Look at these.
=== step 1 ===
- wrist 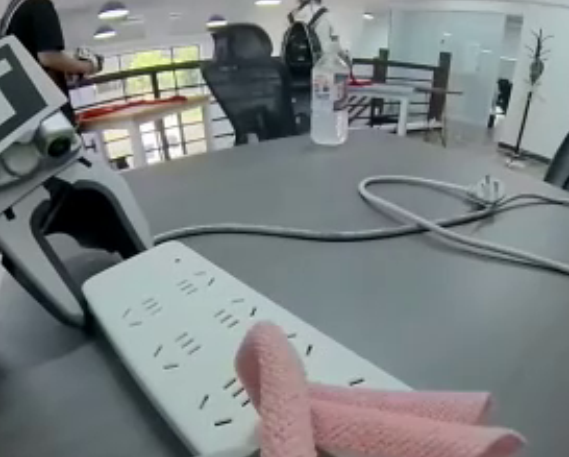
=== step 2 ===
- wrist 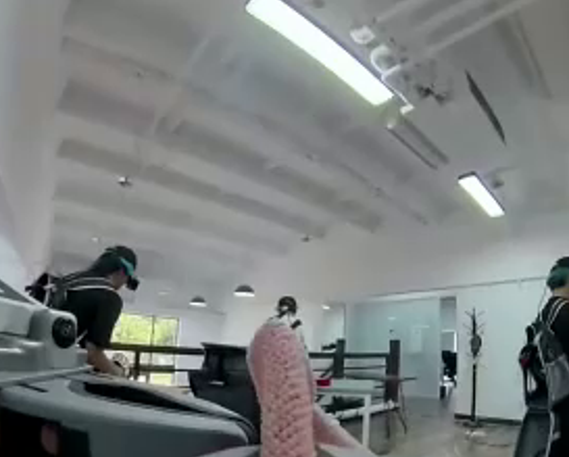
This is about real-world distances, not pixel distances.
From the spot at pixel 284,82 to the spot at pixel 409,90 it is 121.0 centimeters.
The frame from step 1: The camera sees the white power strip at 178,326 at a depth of 16.6 centimeters.
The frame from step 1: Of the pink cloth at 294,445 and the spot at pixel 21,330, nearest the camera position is the pink cloth at 294,445.
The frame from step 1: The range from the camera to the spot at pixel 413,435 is 10.1 centimeters.
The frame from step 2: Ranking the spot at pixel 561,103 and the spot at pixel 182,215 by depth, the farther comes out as the spot at pixel 182,215.
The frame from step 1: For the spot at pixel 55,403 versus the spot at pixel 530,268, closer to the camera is the spot at pixel 55,403.
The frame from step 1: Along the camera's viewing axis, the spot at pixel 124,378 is 16.6 centimeters out.
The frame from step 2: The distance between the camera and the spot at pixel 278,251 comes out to 598.1 centimeters.
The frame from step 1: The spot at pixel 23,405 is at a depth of 14.3 centimeters.
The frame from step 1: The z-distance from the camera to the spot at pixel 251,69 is 140.7 centimeters.
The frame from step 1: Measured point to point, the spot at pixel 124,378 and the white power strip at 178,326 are 5.3 centimeters apart.
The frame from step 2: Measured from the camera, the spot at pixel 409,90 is 219.6 centimeters away.
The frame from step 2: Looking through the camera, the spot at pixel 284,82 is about 291.8 centimeters away.
